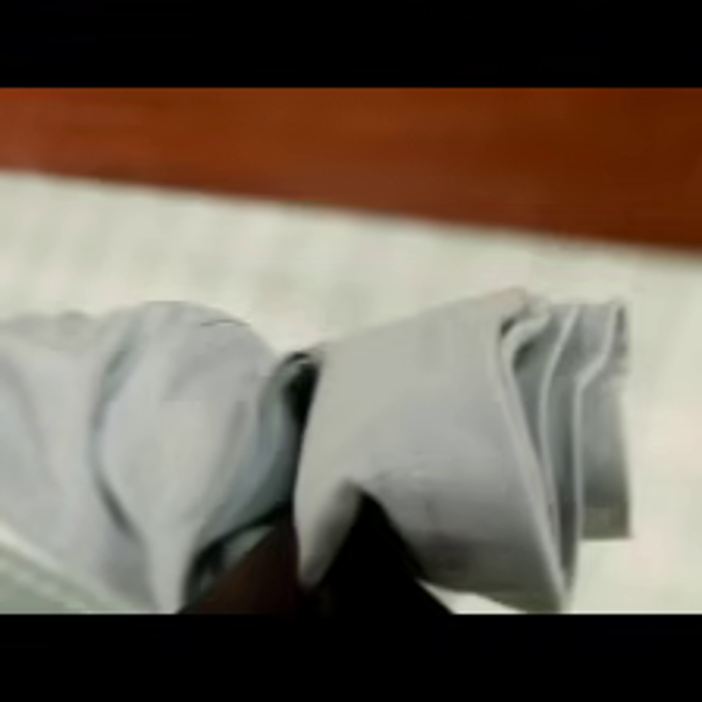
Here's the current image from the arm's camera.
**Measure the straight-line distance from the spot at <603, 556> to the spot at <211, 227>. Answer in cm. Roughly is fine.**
44 centimeters

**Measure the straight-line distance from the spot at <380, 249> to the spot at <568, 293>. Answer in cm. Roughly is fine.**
15 centimeters

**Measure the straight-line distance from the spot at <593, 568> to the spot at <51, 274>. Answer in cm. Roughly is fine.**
59 centimeters

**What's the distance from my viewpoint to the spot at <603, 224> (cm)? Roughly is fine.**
52 centimeters

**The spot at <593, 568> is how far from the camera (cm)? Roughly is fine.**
47 centimeters

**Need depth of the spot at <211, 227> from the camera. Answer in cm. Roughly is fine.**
68 centimeters

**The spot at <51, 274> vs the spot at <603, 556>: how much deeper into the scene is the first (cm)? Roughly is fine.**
28 centimeters

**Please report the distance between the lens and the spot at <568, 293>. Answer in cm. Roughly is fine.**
52 centimeters

